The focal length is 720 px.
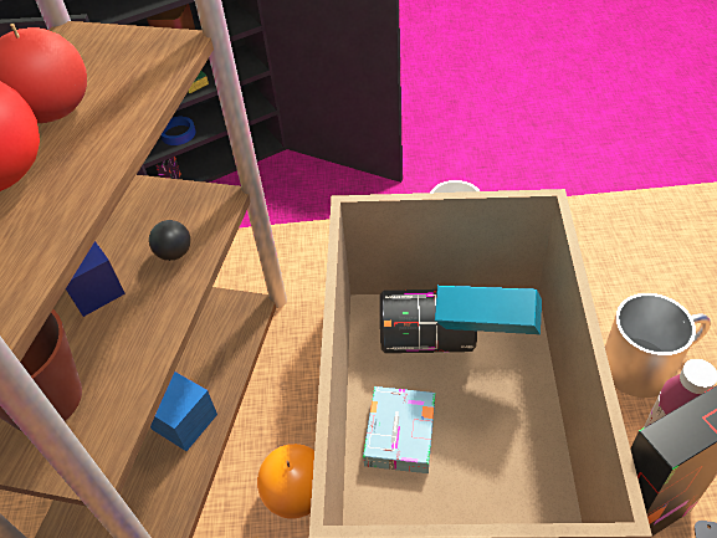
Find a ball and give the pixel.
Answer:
(169, 240)

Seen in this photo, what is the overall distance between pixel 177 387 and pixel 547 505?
1.332 feet

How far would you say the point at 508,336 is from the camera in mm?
867

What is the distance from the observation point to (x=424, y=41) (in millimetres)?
2433

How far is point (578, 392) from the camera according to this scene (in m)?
0.715

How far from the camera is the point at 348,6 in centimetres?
163.3

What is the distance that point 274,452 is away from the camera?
72.9 cm

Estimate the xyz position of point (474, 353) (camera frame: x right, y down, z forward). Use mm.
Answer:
(138, 101, 854)

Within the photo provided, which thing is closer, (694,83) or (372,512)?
(372,512)

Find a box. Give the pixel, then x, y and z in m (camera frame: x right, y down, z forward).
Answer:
(399, 430), at (0.044, 0.172, 0.768)

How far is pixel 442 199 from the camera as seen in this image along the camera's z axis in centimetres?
79.0

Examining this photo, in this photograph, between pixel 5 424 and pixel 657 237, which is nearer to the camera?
pixel 5 424

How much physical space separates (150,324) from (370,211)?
0.905 feet

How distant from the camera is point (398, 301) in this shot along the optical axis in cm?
81.9

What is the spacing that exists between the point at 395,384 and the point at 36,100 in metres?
0.491

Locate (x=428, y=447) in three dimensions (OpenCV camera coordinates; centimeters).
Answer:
(7.3, 18.7, 75.3)

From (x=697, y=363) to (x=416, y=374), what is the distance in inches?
12.01

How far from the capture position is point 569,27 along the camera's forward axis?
2435mm
